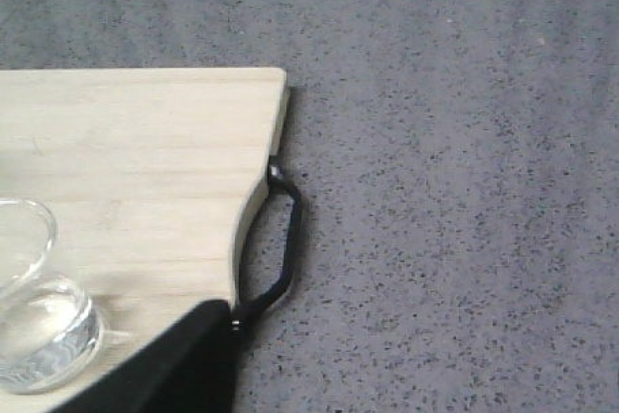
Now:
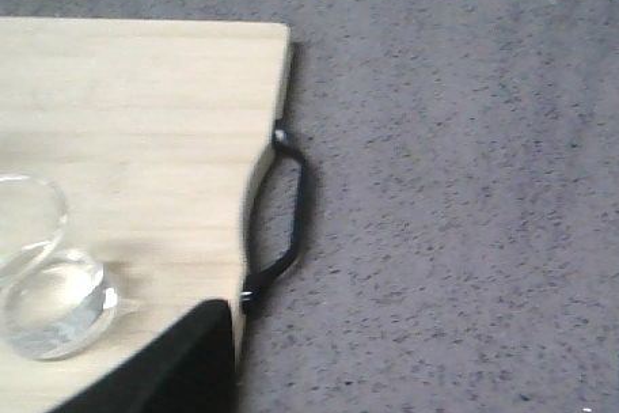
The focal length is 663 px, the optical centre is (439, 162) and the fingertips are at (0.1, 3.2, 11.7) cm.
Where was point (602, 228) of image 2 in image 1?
[596, 251]
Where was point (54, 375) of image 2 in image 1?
[34, 407]
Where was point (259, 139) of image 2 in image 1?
[254, 173]
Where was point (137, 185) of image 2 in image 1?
[130, 221]
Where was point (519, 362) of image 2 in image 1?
[514, 384]
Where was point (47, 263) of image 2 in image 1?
[34, 294]
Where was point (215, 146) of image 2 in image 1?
[209, 181]
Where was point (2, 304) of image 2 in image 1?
out of view
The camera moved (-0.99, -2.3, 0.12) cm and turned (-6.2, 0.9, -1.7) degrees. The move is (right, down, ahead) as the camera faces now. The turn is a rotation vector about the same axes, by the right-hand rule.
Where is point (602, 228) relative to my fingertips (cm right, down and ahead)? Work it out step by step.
In image 1: (596, 251)
Lens distortion: small
With the camera's turn undone = (596, 251) rotated by (6.2, -0.9, 1.7) degrees = (582, 183)
Shift in y = 183 − 228 = -45 px
Pixels from centre = 183 − 162 = 21 px
Depth = (focal length × move down − pixels from centre × move ahead) ÷ shift = (663 × (-2.3) − 21 × 0.12) ÷ (-45) = (-1524.9 − 2.52) ÷ (-45) = -1527.42 ÷ (-45) = 33.9 cm
Right of the camera = (x − centre x) × depth ÷ focal length = (602 − 439) × 33.9 ÷ 663 = 8.3 cm
Down from the camera = (y − centre y) × depth ÷ focal length = (228 − 162) × 33.9 ÷ 663 = 3.4 cm
From the fingertips = (right, down, depth) − fingertips = (8.3, 3.4, 33.9) − (0.1, 3.2, 11.7) = (8.2, 0.2, 22.2) cm
Would the fingertips close on that exact spot? no
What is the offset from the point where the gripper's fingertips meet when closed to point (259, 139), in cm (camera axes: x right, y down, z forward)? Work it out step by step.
In image 1: (254, 173)
Lens distortion: small
With the camera's turn undone = (254, 173) rotated by (6.2, -0.9, 1.7) degrees = (243, 95)
Shift in y = 95 − 139 = -44 px
Pixels from centre = 95 − 162 = -67 px
Depth = (focal length × move down − pixels from centre × move ahead) ÷ shift = (663 × (-2.3) − (-67) × 0.12) ÷ (-44) = (-1524.9 − (-8.04)) ÷ (-44) = -1516.86 ÷ (-44) = 34.5 cm
Right of the camera = (x − centre x) × depth ÷ focal length = (259 − 439) × 34.5 ÷ 663 = -9.4 cm
Down from the camera = (y − centre y) × depth ÷ focal length = (139 − 162) × 34.5 ÷ 663 = -1.2 cm
From the fingertips = (right, down, depth) − fingertips = (-9.4, -1.2, 34.5) − (0.1, 3.2, 11.7) = (-9.5, -4.4, 22.8) cm
Would the fingertips close on that exact spot? no
